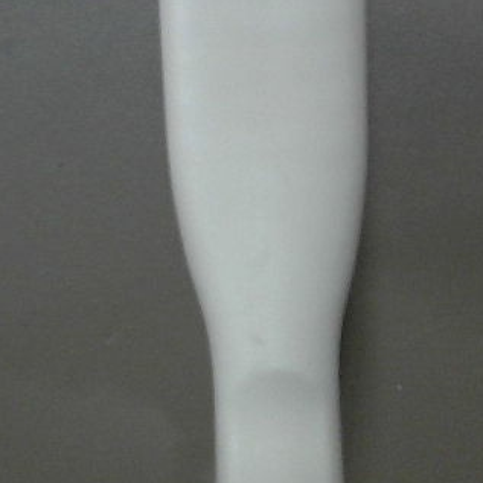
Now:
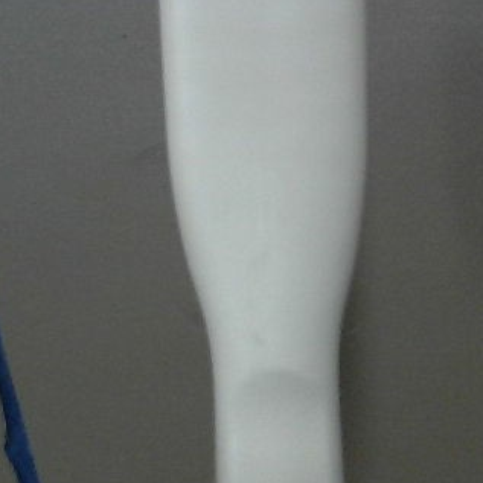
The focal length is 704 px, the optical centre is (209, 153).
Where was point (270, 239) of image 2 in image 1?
moved
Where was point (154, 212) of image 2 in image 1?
out of view
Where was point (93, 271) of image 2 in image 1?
out of view
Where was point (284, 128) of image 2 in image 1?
moved
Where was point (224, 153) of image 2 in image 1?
moved
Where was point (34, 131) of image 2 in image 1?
out of view
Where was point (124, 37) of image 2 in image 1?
out of view
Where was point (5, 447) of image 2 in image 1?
out of view
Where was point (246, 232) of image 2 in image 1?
moved
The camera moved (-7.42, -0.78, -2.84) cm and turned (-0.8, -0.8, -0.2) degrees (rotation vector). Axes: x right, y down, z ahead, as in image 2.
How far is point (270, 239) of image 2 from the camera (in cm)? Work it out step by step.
In image 1: it moved, so can't triangulate
Depth by eye ≈ 11.8 cm
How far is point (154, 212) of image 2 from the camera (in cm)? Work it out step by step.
In image 1: out of view, so can't triangulate
Depth by eye ≈ 24.2 cm
